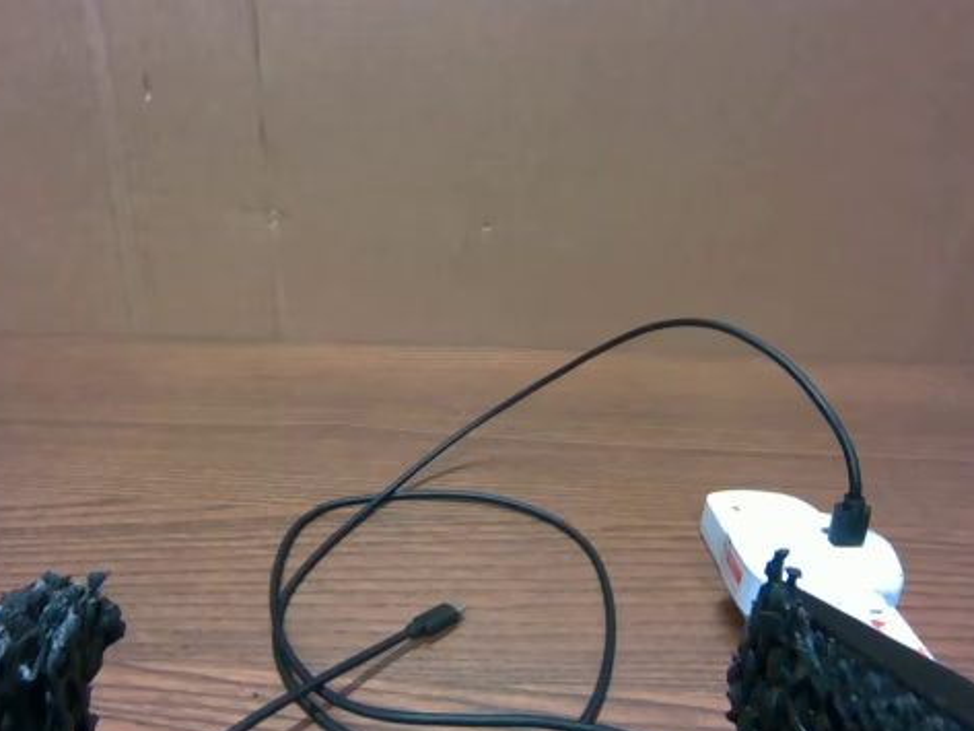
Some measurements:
I need to center on the black connector at pixel x=851, y=515. Shift left or right? Answer in a sentence. To line up with the black connector at pixel x=851, y=515, the gripper must shift right.
